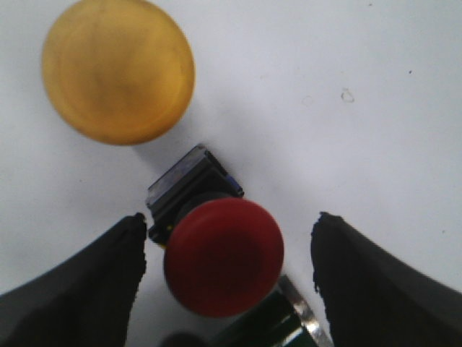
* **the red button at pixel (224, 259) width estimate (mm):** 37
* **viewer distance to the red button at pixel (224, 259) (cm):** 11
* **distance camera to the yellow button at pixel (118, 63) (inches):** 3
